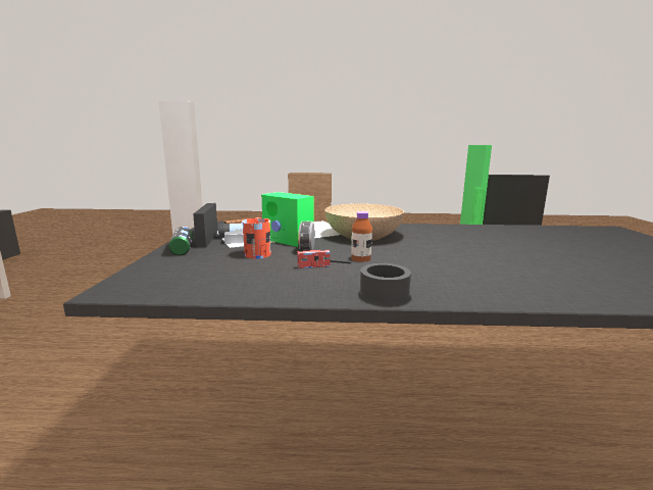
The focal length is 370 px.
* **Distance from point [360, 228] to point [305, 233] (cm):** 15.4 cm
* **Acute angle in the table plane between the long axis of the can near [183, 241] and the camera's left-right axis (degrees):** 74°
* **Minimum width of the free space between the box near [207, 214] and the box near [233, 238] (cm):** 4.3 cm
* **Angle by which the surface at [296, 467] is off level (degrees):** 0°
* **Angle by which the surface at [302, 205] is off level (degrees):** 90°
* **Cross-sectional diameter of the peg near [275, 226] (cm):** 3.2 cm
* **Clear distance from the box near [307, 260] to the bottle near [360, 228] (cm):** 7.3 cm
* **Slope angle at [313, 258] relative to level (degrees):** 90°
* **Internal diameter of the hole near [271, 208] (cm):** 4.8 cm
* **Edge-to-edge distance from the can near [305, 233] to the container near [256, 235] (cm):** 7.5 cm
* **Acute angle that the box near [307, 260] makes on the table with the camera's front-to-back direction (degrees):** 78°
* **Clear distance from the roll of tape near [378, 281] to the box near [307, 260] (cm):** 14.8 cm
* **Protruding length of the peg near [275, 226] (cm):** 1.0 cm
